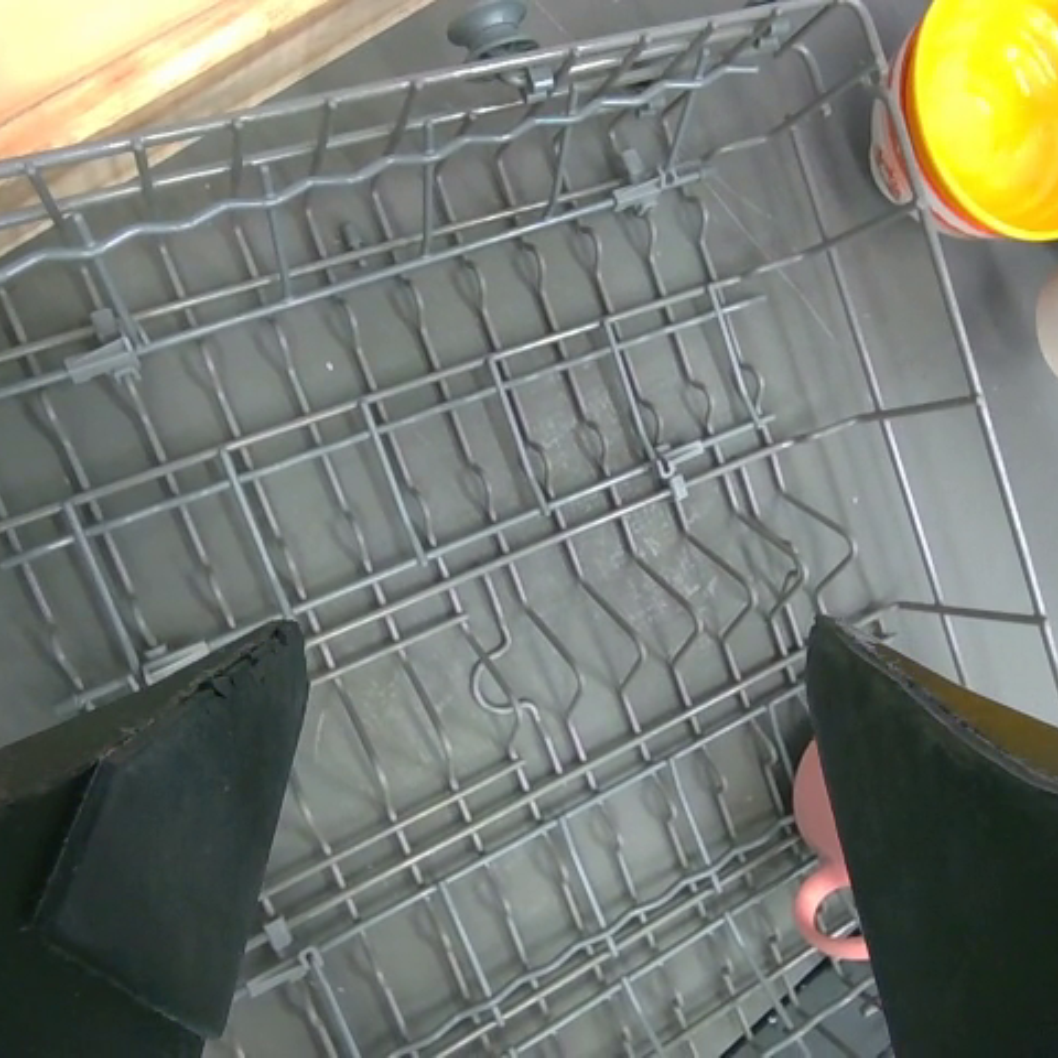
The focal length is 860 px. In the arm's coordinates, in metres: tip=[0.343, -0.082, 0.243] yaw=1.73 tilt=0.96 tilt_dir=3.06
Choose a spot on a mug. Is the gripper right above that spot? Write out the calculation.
Mug: at (821, 871)
Spot straight below the gripper: (389, 603)
Offset right in the image: about 0.200 m
Offset up in the image: about -0.128 m
Image right, in the arm's axes = (cos(yaw), sin(yaw)) = (cos(1.73), sin(1.73)) = (-0.159, 0.987)
Image up, in the arm's axes = (-sin(yaw), cos(yaw)) = (-0.987, -0.159)
Move = offset right * image right + offset up * image up = 0.200 * (-0.159, 0.987) + (-0.128) * (-0.987, -0.159) = (0.095, 0.218) m
Goal = tip + move = (0.343, -0.082) + (0.095, 0.218) = (0.438, 0.136) m
Length of the move = sqrt(0.095^2 + 0.218^2) = 0.238 m
Lined up (within 0.02 m)? 0.238 >= 0.02, so no
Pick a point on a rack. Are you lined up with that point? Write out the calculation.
Rack: at (494, 508)
Spot straight below the gripper: (389, 603)
Offset right in the image: about 0.046 m
Offset up in the image: about 0.041 m
Image right, in the arm's axes = (cos(yaw), sin(yaw)) = (cos(1.73), sin(1.73)) = (-0.159, 0.987)
Image up, in the arm's axes = (-sin(yaw), cos(yaw)) = (-0.987, -0.159)
Move = offset right * image right + offset up * image up = 0.046 * (-0.159, 0.987) + 0.041 * (-0.987, -0.159) = (-0.048, 0.039) m
Goal = tip + move = (0.343, -0.082) + (-0.048, 0.039) = (0.295, -0.043) m
Length of the move = sqrt((-0.048)^2 + 0.039^2) = 0.062 m
Lined up (within 0.02 m)? 0.062 >= 0.02, so no
